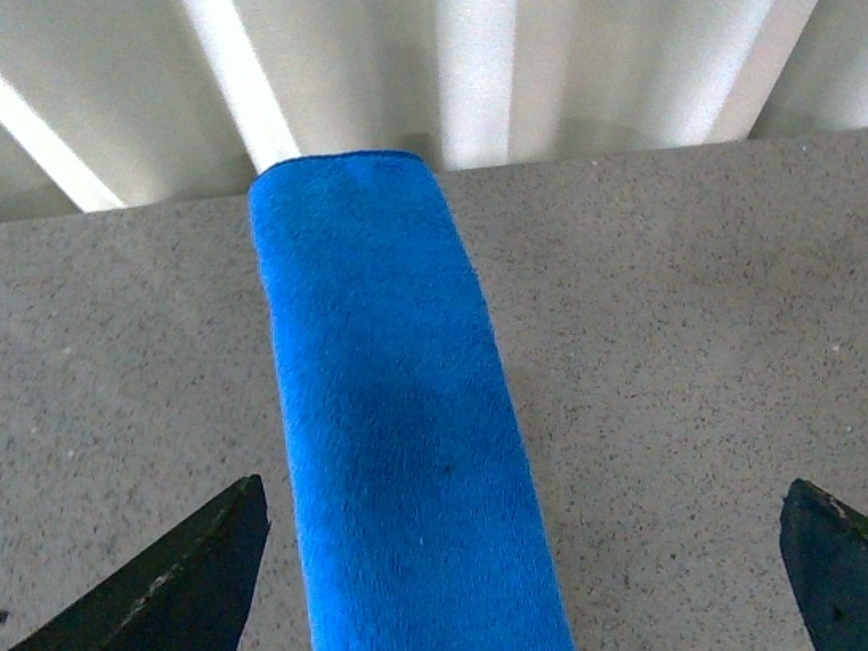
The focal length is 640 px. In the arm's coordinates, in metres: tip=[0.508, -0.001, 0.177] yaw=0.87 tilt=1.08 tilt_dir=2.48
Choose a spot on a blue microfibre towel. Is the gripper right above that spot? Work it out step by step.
Blue microfibre towel: at (441, 639)
Where the gripper would land: (510, 635)
Gap right in the image ≈ -0.022 m
Gap up in the image ≈ -0.002 m
Image right, in the arm's axes = (cos(yaw), sin(yaw)) = (cos(0.87), sin(0.87)) = (0.645, 0.764)
Image up, in the arm's axes = (-sin(yaw), cos(yaw)) = (-0.764, 0.645)
Move = gap right × image right + gap up × image up = -0.022 × (0.645, 0.764) + (-0.002) × (-0.764, 0.645) = (-0.013, -0.018) m
Goal = tip + move = (0.508, -0.001) + (-0.013, -0.018) = (0.495, -0.019) m
Distance to move = √((-0.013)² + (-0.018)²) = 0.022 m
Lined up (within 0.02 m)? 0.022 ≥ 0.02, so no
